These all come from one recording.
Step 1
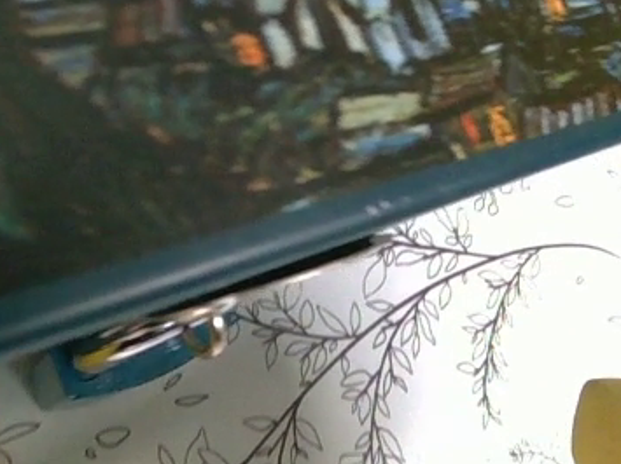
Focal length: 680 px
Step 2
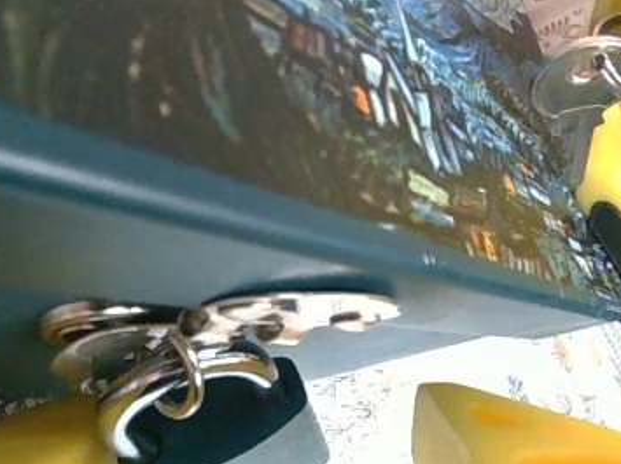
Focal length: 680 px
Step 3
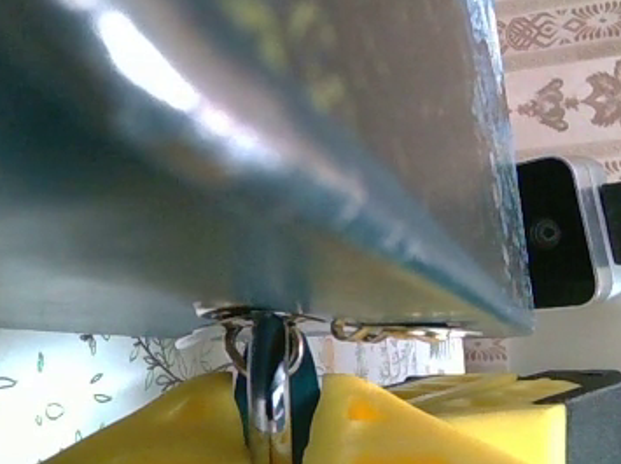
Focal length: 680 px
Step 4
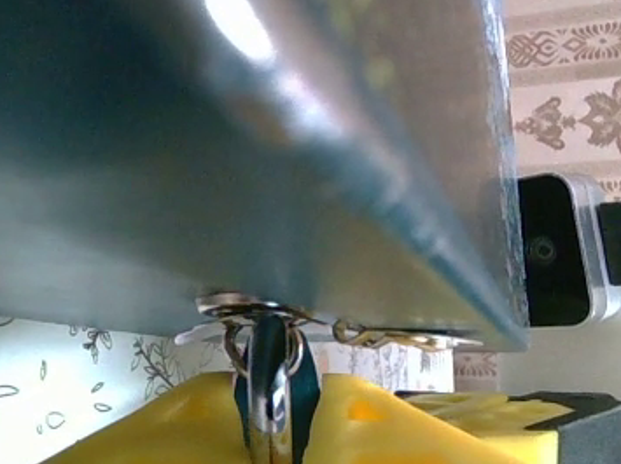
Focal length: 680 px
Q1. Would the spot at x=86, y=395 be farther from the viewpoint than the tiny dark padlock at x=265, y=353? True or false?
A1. True

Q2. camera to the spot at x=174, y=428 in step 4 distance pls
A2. About 3.1 in

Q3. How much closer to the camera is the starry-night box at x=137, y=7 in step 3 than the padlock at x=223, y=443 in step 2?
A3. 1.6 in

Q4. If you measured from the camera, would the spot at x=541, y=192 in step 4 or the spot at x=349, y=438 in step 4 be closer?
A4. The spot at x=349, y=438 in step 4

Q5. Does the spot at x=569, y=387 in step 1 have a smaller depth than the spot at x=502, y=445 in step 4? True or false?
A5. False

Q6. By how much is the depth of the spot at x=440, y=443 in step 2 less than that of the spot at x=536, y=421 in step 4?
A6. 2.1 in

